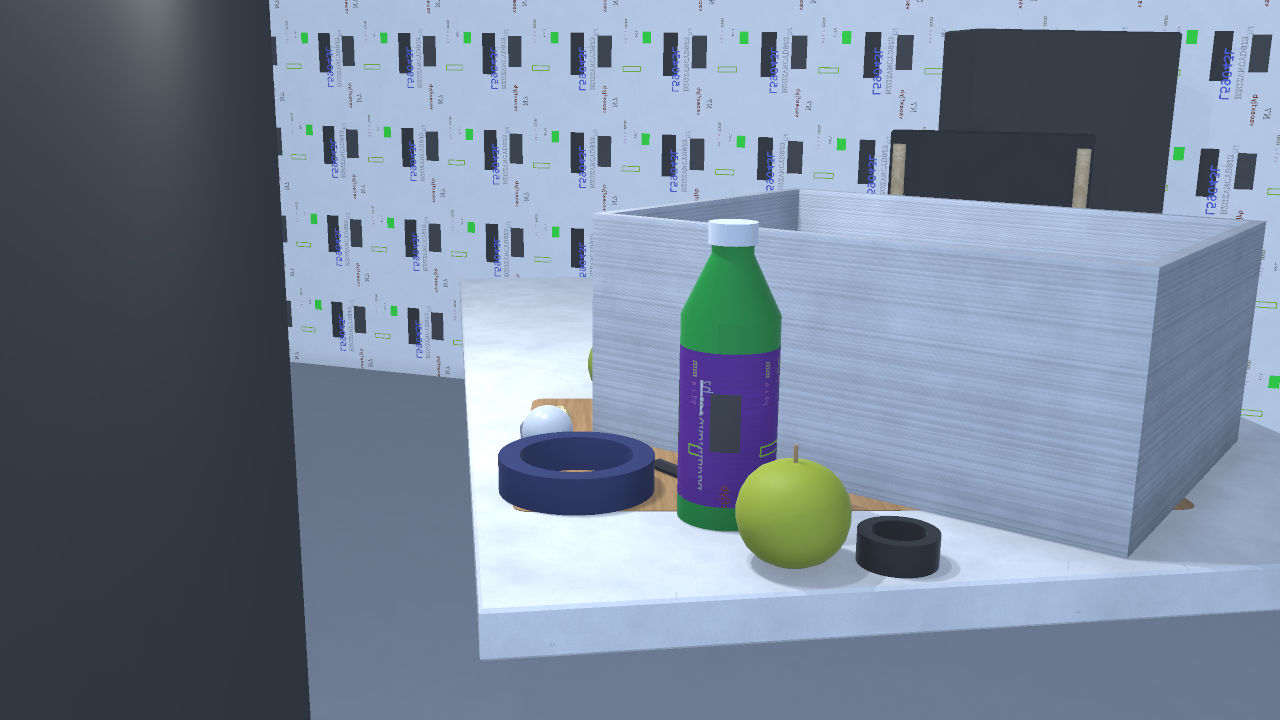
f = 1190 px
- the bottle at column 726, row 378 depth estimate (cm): 70.0
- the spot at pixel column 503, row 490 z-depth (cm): 77.2
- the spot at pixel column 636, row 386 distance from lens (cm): 88.6
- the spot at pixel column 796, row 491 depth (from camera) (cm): 64.2
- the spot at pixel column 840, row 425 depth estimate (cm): 78.6
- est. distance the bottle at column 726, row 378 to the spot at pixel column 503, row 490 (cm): 17.4
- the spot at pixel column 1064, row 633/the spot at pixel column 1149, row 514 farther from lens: spot at pixel column 1064, row 633
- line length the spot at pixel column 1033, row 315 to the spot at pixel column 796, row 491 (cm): 18.3
